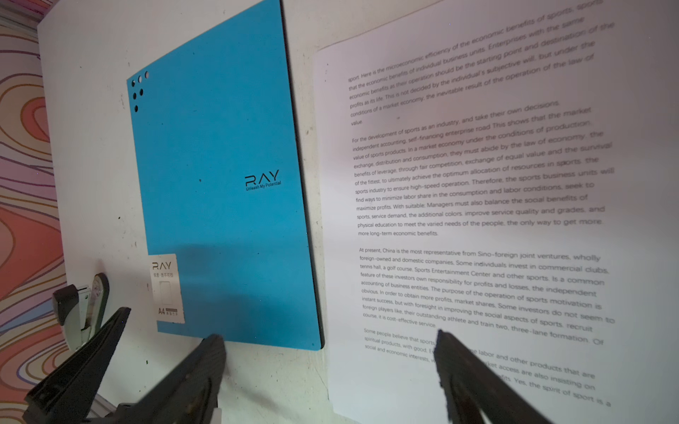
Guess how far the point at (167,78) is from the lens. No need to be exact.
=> It's about 12 in away.
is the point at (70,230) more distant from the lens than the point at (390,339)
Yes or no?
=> yes
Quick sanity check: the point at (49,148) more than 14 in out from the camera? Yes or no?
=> yes
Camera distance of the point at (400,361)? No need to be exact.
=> Maybe 7 in.
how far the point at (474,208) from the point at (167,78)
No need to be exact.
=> Around 14 in.
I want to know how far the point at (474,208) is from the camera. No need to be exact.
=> That's 6 in.
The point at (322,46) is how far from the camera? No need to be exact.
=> I'd estimate 8 in.
